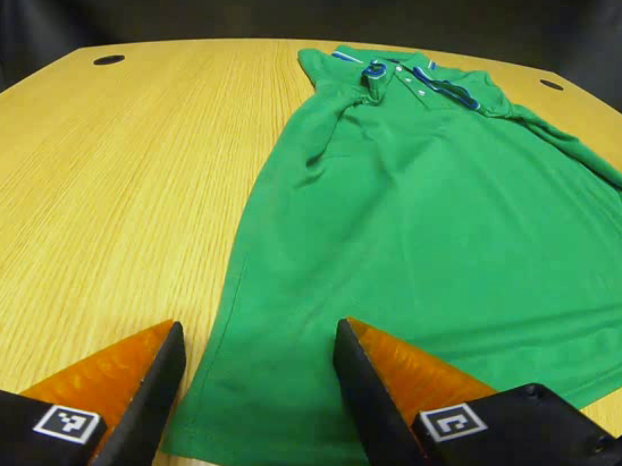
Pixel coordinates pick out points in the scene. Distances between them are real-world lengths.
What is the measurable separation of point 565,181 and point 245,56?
0.466 meters

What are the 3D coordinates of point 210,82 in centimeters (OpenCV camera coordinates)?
(-11.9, -20.6, 39.0)

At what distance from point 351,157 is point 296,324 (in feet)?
0.525

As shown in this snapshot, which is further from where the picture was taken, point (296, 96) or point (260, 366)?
point (296, 96)

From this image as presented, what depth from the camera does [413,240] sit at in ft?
0.696

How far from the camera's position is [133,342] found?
0.122 metres

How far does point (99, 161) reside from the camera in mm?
251

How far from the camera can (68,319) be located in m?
0.150

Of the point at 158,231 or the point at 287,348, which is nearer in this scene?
the point at 287,348

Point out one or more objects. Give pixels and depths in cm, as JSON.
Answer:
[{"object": "tabletop", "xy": [53, 189], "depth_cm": 21.9}, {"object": "shirt", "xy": [450, 247], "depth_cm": 21.0}]

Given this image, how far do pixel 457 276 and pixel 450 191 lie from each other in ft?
0.272

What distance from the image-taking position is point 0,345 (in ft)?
0.419

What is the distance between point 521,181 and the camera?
0.868 ft

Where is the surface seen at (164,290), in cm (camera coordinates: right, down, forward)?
(-7.4, 3.6, 17.4)

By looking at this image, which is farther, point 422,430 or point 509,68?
point 509,68

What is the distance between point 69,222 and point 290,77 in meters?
0.332

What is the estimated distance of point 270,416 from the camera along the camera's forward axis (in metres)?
0.133

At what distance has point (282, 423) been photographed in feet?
0.432
